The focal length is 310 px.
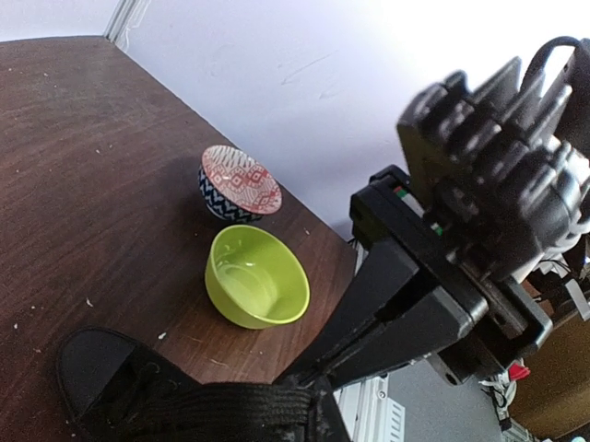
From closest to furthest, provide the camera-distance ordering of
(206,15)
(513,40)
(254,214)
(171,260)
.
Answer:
(171,260), (254,214), (513,40), (206,15)

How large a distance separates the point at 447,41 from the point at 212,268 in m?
0.523

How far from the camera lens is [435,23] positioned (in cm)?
42.4

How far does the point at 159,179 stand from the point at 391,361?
1.145 feet

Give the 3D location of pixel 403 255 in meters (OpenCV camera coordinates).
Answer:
(0.037, 0.009, 0.111)

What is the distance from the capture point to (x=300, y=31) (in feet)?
1.585

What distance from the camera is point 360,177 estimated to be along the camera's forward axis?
58.9cm

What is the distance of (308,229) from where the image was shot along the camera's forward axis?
1.685ft

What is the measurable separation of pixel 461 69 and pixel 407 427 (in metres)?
0.582

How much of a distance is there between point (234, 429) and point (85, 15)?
2.394 feet

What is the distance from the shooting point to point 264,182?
0.425m

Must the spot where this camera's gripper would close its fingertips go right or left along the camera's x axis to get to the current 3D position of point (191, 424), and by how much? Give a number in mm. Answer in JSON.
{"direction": "left", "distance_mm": 30}

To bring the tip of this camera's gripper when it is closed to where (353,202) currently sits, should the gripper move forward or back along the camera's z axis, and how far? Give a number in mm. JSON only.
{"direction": "forward", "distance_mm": 38}

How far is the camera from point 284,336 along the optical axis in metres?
0.330

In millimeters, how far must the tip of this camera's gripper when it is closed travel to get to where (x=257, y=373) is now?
205

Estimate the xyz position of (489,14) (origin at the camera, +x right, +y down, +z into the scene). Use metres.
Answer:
(0.329, -0.383, 0.389)

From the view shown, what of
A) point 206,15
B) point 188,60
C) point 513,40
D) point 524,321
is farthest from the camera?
point 188,60

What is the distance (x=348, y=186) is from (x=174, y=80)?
0.428 meters

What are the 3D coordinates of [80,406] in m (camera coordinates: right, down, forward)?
(-0.142, 0.112, 0.141)

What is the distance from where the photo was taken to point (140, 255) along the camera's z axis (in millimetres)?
273

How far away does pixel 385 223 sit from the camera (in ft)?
0.387

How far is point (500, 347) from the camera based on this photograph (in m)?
0.101

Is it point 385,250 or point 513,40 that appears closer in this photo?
point 385,250

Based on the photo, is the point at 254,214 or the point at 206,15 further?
the point at 206,15

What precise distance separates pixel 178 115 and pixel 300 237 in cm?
29.3

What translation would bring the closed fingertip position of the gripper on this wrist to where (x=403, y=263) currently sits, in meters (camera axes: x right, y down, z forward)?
(0.035, -0.041, 0.014)
